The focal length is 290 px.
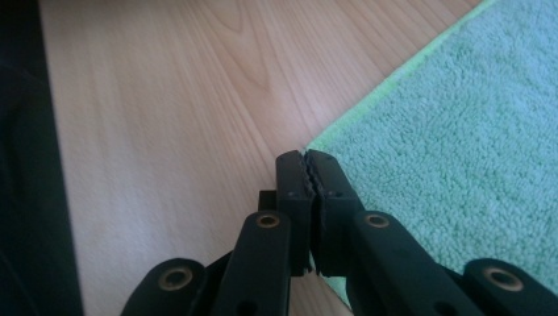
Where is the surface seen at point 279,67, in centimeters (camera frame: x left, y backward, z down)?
(-0.1, -14.2, -4.5)

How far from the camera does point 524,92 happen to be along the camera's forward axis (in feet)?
0.426

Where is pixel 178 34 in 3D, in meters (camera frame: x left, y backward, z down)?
(0.054, -0.154, -0.067)

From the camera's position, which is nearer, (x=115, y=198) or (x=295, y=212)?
(x=295, y=212)

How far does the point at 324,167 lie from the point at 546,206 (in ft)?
0.310

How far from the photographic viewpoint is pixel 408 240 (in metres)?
0.064

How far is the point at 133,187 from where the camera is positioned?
123 mm

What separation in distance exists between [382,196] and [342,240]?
49 mm

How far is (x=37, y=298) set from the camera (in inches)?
4.27

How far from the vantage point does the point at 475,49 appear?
5.52 inches

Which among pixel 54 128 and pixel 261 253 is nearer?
pixel 261 253

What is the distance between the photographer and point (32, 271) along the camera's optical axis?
0.368ft

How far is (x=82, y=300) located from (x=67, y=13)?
15.7 cm

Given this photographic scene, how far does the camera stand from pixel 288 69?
142mm

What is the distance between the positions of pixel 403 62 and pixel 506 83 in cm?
4.7

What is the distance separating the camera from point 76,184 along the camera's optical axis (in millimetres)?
125

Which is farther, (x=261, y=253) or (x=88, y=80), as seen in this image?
(x=88, y=80)

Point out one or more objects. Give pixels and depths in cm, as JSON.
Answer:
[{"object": "cloth", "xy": [454, 144], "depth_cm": 12.2}]
